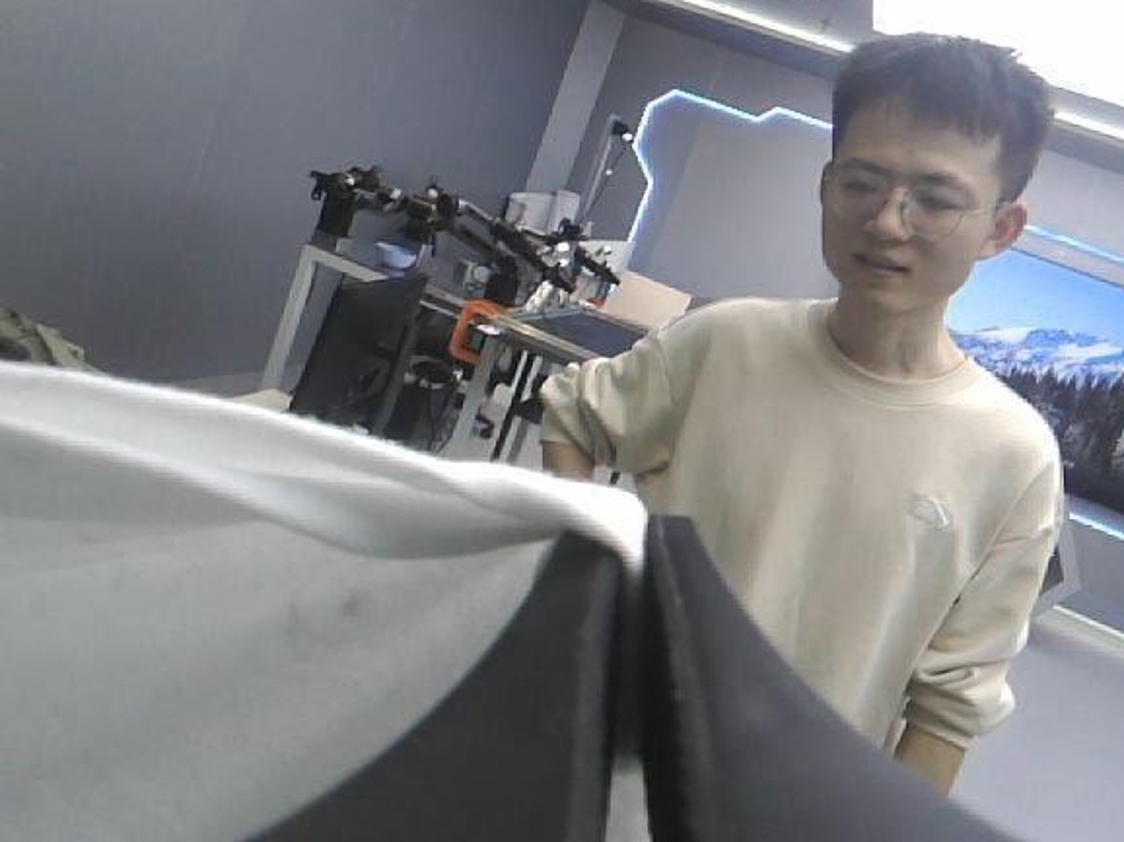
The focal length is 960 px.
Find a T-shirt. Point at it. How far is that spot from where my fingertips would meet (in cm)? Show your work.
Where the fingertips would meet: pixel (630, 582), depth ≈ 12.2 cm
T-shirt: pixel (879, 516), depth ≈ 96.9 cm
Forward = object depth - fingertip depth = 96.9 - 12.2 = 84.7 cm
Right of the fingertips ≈ 26.0 cm
Down from the fingertips ≈ 15.5 cm
Total distance = sqrt(forward^2 + right^2 + down^2) = sqrt(84.7^2 + 26.0^2 + 15.5^2) = 89.9 cm
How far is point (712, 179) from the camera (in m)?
5.04
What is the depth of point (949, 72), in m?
0.84
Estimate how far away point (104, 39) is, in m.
2.65
